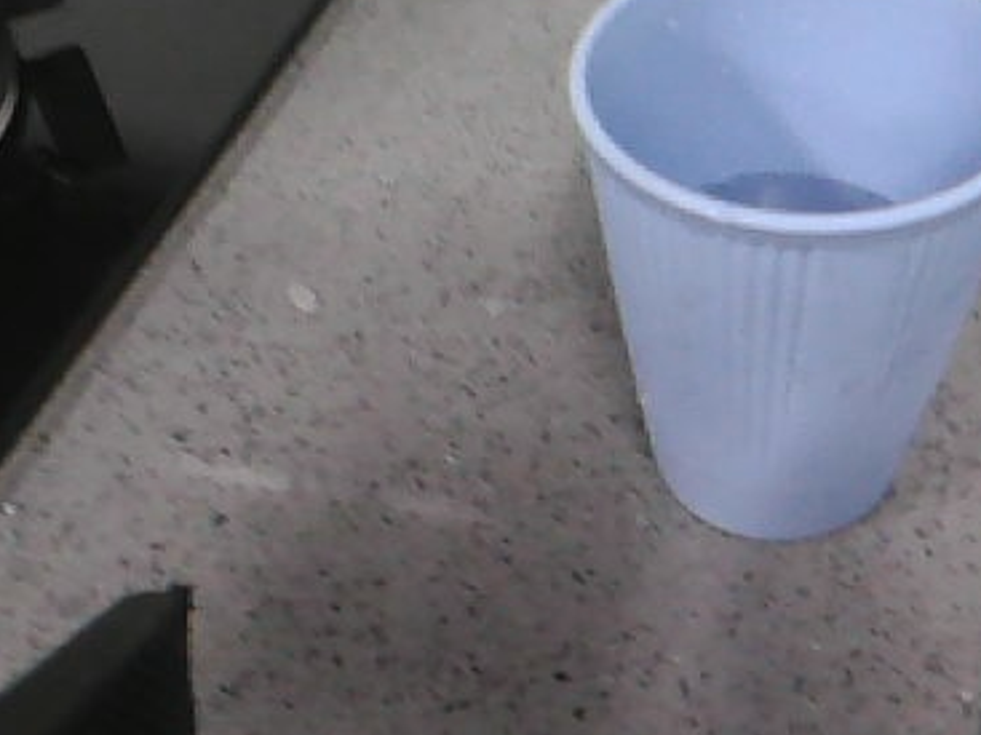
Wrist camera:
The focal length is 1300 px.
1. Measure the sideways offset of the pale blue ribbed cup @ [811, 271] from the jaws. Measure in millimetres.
Right: 34 mm
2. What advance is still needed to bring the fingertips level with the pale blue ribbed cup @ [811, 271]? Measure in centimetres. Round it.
About 10 cm
